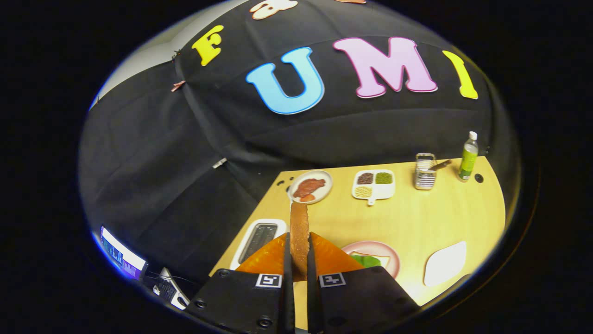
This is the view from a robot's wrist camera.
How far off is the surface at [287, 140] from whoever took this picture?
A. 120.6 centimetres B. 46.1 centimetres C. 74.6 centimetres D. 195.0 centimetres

C.

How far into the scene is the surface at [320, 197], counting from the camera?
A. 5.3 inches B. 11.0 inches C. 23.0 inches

C.

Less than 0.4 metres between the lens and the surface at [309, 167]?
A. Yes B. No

B.

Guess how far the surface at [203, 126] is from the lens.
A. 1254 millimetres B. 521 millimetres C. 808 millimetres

C.

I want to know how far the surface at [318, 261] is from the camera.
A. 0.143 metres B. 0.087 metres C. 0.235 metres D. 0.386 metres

B.

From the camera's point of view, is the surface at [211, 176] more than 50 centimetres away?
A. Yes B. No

A.

